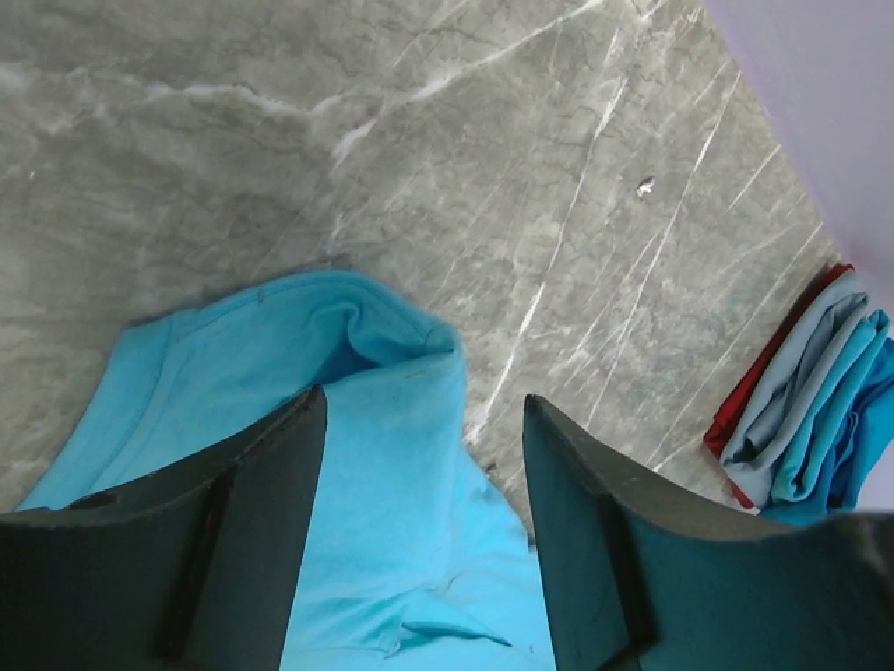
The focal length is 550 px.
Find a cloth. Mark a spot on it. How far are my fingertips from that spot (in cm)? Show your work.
Where the fingertips would meet: pixel (423, 404), depth: about 14.9 cm
Cloth: pixel (787, 390), depth: about 52.7 cm
Ahead = object depth - fingertip depth = 52.7 - 14.9 = 37.8 cm
Right of the fingertips: about 33.8 cm
Down from the fingertips: about 3.3 cm
Total distance = sqrt(ahead^2 + right^2 + down^2) = sqrt(37.8^2 + 33.8^2 + 3.3^2) = 50.8 cm
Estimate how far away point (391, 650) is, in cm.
34.6
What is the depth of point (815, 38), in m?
0.279
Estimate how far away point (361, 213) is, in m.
0.219
